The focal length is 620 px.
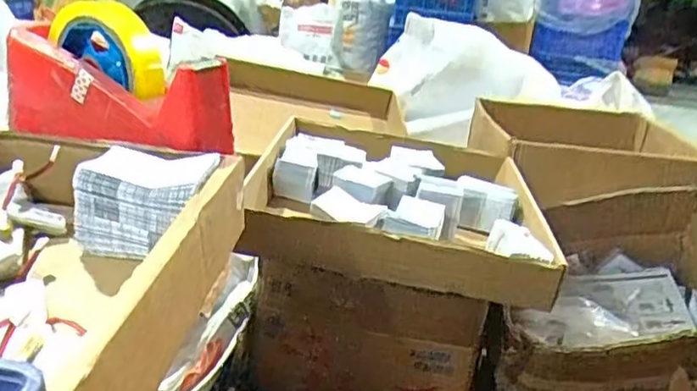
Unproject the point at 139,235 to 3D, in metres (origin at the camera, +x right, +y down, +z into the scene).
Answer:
(-0.126, 0.024, 0.373)

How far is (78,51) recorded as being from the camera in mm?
479

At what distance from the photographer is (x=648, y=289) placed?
36.74 inches

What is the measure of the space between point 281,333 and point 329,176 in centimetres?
22.4

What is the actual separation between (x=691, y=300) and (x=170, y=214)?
84.2 centimetres

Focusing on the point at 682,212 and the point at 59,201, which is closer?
the point at 59,201

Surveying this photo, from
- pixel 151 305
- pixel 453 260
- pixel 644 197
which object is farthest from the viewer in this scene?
pixel 644 197

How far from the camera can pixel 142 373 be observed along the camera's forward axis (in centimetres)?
26.8

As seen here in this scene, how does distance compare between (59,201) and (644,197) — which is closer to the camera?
(59,201)

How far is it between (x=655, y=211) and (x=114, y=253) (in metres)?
0.818

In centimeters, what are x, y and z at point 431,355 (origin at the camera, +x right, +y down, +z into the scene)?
(10.8, 20.9, 80.6)

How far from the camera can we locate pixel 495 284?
66.3 cm

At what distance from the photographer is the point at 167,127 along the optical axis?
1.402ft

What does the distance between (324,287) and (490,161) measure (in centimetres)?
39.1

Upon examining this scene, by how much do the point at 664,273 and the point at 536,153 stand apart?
0.268 metres

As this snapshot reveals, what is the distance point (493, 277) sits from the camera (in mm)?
656

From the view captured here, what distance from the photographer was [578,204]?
35.22 inches

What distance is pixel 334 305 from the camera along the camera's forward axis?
790 mm

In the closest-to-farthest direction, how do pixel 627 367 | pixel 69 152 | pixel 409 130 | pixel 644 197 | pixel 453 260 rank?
pixel 69 152 < pixel 453 260 < pixel 627 367 < pixel 644 197 < pixel 409 130

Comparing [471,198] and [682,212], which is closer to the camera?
[471,198]

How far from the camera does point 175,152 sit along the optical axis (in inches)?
16.06

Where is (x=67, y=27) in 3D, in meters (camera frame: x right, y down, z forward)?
(-0.213, -0.128, 0.468)

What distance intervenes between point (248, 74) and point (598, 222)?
0.717 meters
